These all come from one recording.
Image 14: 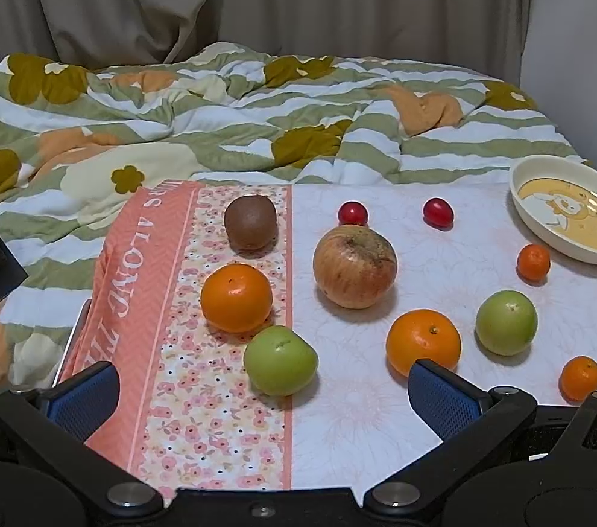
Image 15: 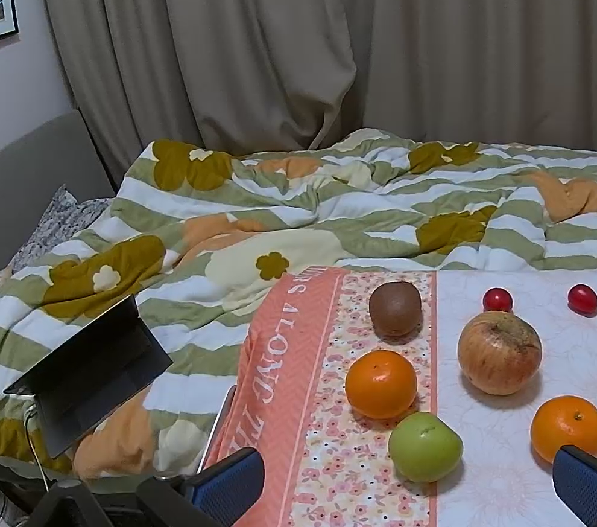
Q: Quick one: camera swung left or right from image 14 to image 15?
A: left
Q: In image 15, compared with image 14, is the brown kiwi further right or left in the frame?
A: right
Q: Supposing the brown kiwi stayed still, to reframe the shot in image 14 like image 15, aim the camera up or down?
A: up
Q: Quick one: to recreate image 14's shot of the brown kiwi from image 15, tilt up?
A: no
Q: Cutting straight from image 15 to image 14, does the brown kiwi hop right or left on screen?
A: left
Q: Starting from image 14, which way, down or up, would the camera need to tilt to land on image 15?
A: up
